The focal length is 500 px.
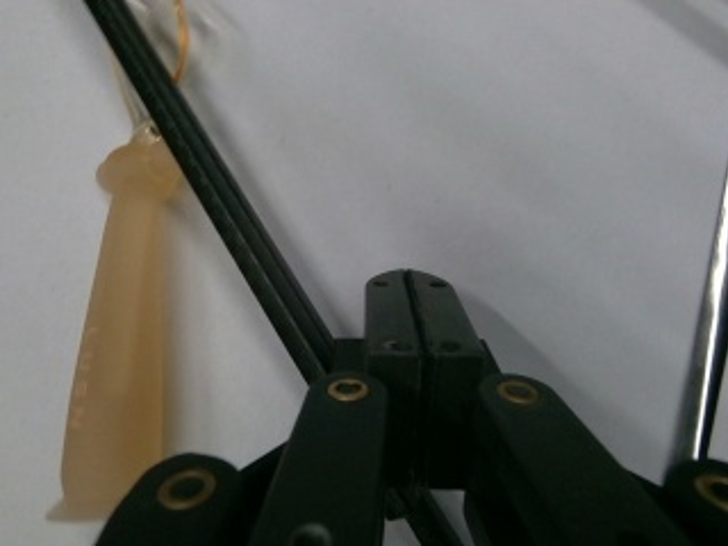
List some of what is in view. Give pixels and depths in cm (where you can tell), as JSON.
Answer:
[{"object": "small handle", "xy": [117, 365], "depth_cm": 10.8}, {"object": "chopsticks", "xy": [214, 194]}]

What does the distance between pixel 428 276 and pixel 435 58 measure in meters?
0.057

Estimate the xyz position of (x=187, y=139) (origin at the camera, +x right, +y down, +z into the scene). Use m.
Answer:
(-0.042, -0.032, 0.116)

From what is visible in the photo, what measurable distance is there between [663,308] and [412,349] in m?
0.067

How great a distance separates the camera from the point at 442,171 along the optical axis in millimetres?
117

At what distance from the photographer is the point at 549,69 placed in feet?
0.402

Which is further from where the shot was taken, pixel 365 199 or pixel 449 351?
pixel 365 199

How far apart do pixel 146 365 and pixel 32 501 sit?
0.036m

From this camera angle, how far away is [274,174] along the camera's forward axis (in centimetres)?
11.8

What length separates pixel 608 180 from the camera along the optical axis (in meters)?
0.116

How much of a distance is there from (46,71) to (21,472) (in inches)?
3.88

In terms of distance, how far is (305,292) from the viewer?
4.26 inches

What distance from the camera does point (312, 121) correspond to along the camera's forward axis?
0.121 meters

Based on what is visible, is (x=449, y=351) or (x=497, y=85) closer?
(x=449, y=351)

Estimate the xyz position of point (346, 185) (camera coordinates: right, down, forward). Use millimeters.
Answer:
(-4, -21, 117)

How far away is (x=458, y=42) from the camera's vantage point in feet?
0.410

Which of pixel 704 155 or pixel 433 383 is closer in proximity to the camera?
pixel 433 383

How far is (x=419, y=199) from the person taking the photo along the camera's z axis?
11.6 centimetres
